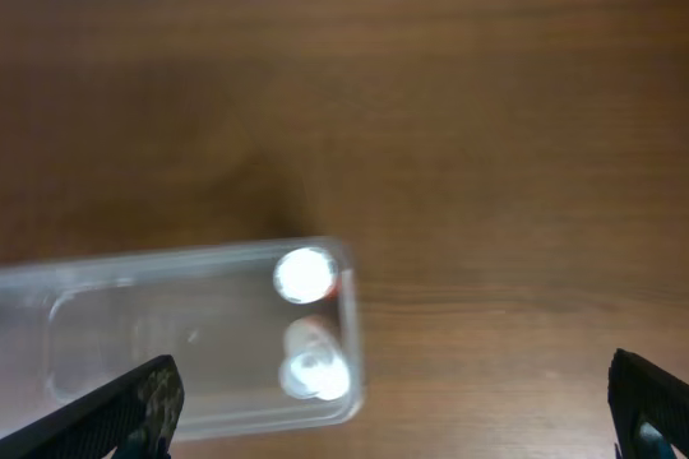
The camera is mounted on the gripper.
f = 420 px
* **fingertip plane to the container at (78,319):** 9.9in
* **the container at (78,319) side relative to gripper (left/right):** Left
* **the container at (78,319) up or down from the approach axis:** Down
